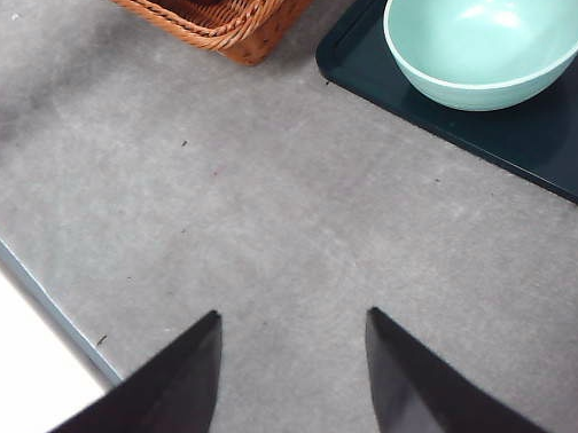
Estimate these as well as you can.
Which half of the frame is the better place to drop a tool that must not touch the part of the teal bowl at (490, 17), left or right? left
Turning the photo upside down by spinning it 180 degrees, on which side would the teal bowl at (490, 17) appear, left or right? left
